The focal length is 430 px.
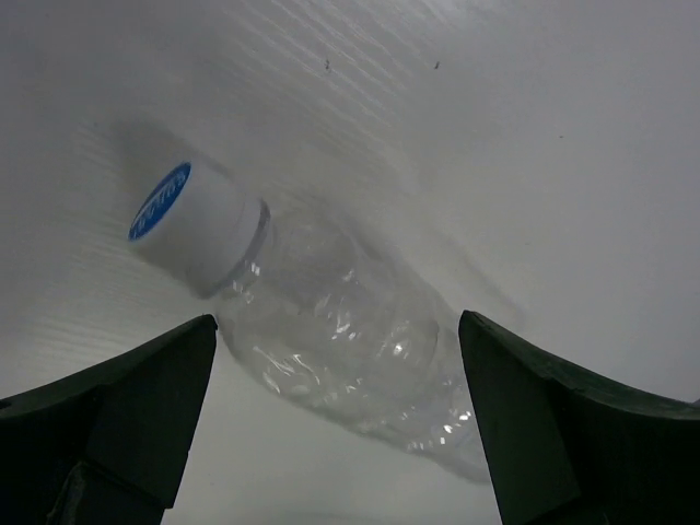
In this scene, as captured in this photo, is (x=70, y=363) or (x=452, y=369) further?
(x=452, y=369)

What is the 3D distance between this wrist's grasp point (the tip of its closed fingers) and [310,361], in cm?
7.1

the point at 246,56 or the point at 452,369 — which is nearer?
the point at 246,56

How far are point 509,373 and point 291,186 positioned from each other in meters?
0.097

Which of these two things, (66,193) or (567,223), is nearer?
(66,193)

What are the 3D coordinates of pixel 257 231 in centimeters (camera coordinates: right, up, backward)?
(-3.4, 1.2, -15.5)

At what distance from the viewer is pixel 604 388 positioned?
81 millimetres

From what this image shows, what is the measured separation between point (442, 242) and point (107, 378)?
14.3 cm

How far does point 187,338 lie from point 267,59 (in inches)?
3.36

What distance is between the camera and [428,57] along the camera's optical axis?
14.1 cm

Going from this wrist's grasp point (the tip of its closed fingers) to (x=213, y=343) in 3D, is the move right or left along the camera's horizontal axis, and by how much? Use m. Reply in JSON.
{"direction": "left", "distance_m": 0.041}

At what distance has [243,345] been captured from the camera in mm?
196

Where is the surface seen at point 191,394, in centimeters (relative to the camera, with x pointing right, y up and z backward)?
(-4.7, -3.8, -12.6)

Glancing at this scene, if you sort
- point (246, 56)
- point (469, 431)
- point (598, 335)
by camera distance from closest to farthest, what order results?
point (246, 56)
point (598, 335)
point (469, 431)

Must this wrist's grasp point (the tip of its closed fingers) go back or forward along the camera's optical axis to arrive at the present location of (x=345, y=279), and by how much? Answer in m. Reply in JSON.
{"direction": "forward", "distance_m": 0.042}

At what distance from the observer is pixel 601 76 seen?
0.535 ft

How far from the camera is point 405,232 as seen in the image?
0.184m

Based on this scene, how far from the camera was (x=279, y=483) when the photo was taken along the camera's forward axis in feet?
0.960

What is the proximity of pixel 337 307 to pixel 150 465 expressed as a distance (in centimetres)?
10.7

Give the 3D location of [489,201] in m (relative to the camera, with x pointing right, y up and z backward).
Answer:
(0.059, 0.028, -0.187)

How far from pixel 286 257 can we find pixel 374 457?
19.7cm

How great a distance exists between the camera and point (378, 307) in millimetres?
205

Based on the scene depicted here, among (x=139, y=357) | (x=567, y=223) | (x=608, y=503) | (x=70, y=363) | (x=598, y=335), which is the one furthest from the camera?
(x=598, y=335)

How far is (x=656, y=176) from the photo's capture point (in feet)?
0.675

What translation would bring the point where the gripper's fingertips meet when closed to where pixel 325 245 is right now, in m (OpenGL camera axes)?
(-0.006, 0.027, -0.028)

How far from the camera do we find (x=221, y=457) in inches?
10.02

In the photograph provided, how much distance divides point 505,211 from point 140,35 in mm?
153
